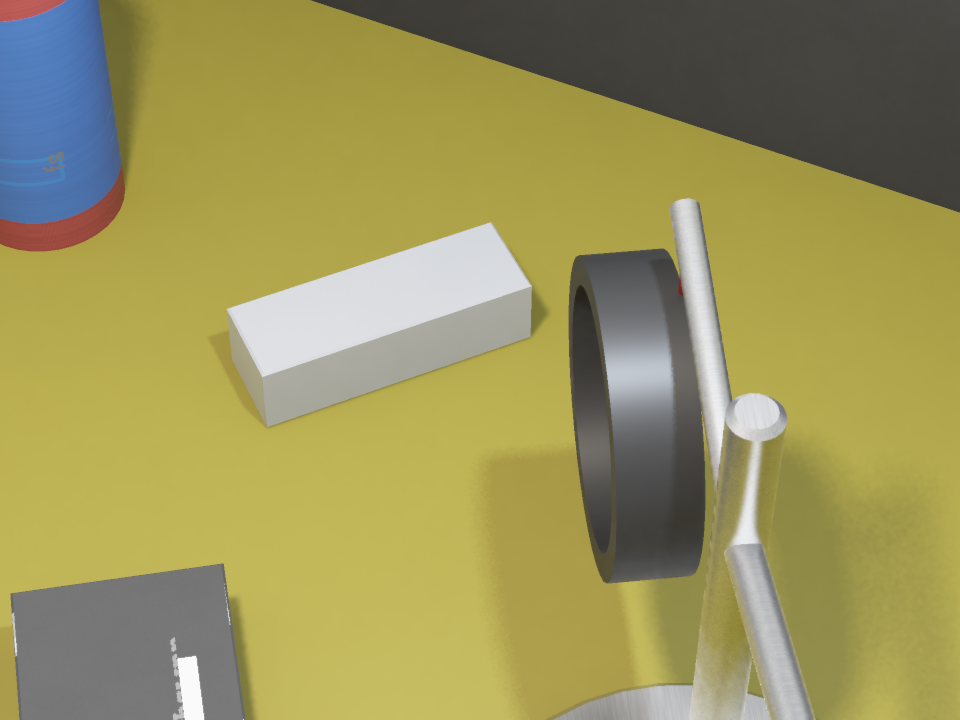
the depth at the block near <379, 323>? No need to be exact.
Close to 884 mm.

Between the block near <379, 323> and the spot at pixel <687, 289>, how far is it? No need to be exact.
About 233 mm.

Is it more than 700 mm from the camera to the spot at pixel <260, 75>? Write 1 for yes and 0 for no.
1

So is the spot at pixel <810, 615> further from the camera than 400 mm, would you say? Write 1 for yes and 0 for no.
1

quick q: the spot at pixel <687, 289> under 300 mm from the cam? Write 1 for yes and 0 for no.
0

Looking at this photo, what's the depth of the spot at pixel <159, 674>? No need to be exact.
Close to 792 mm.

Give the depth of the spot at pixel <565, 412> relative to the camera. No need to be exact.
Roughly 896 mm.

